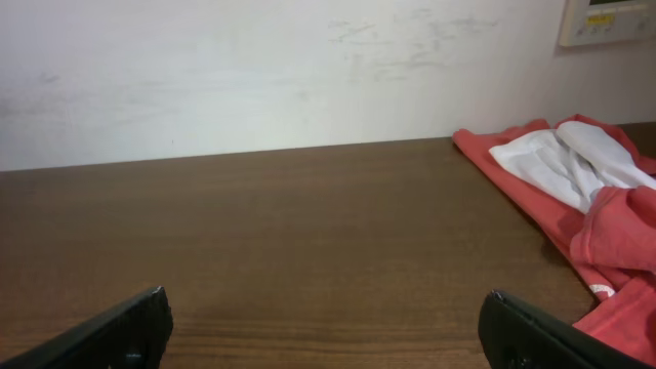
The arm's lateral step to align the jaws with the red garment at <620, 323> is 23.0 centimetres right.
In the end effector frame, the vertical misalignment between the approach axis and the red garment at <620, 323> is 13.5 centimetres down.
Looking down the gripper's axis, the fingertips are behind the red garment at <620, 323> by 11.9 centimetres.
